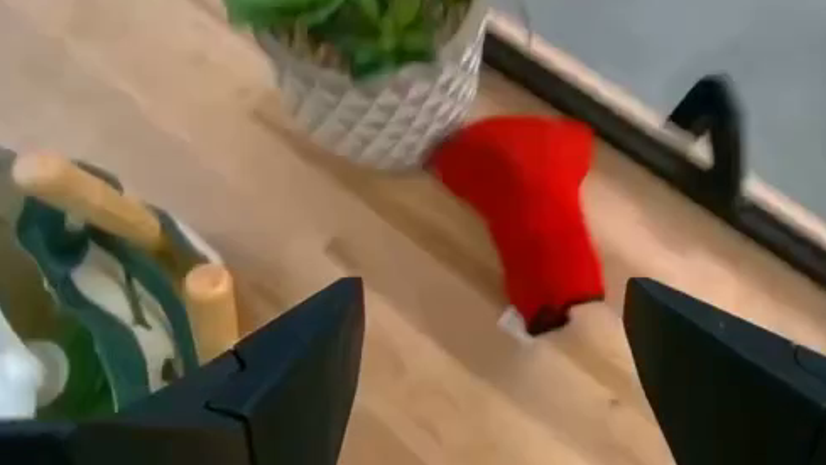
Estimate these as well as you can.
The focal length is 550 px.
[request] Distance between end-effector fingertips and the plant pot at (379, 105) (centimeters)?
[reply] It's 20.0cm.
